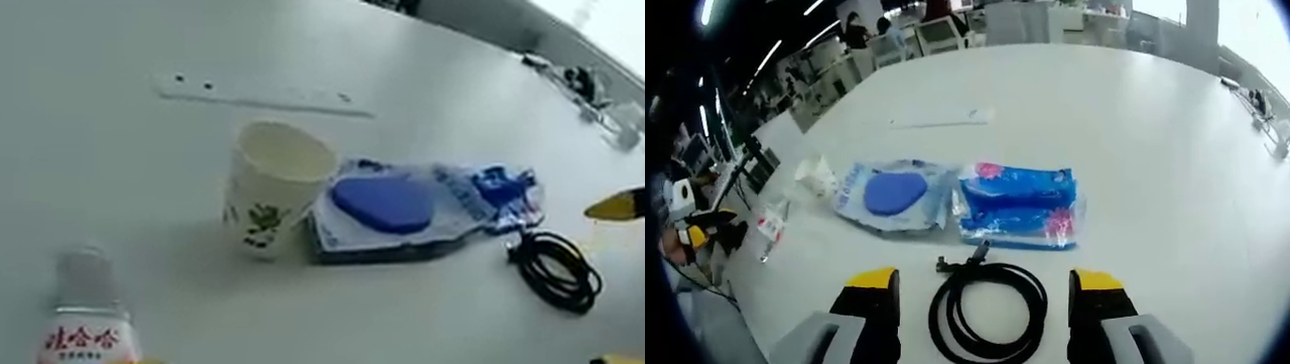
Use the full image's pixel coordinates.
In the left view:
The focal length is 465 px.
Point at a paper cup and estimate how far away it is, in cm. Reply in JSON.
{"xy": [274, 189], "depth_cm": 28.4}
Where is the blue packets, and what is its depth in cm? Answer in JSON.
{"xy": [401, 208], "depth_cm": 43.4}
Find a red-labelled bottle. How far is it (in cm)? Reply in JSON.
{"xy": [89, 340], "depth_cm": 16.0}
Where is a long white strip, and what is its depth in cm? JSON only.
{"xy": [263, 95], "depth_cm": 52.7}
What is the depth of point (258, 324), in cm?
27.7
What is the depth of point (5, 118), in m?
0.297
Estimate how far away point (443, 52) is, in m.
1.134
